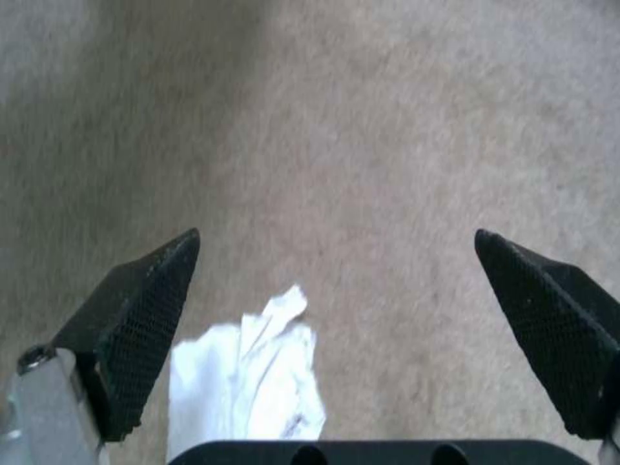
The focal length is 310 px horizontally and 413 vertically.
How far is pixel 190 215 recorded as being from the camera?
24.3cm

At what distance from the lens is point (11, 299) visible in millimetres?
205

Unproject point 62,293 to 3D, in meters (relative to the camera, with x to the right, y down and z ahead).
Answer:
(-0.171, 0.031, 0.211)

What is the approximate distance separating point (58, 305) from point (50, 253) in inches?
1.23

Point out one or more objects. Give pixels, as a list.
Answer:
- tissue (259, 371)

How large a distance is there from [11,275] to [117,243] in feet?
0.218

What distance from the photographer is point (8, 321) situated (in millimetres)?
201

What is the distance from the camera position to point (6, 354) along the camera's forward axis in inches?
7.64

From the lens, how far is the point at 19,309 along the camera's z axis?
20.4 cm

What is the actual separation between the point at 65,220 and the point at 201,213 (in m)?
0.097

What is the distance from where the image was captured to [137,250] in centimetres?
22.9

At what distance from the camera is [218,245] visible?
9.45 inches

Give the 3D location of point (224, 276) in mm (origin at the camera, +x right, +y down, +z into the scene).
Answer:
(-65, 24, 232)

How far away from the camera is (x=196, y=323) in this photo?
0.219m
